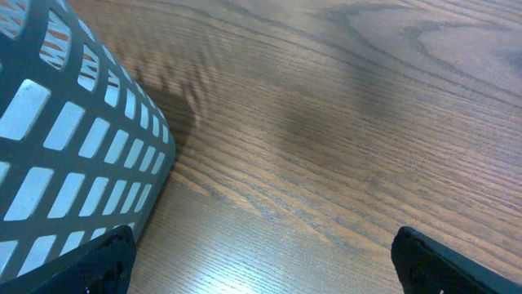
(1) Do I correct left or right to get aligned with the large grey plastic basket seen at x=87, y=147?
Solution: left
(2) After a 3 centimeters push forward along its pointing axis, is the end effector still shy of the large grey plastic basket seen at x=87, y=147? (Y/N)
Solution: Y
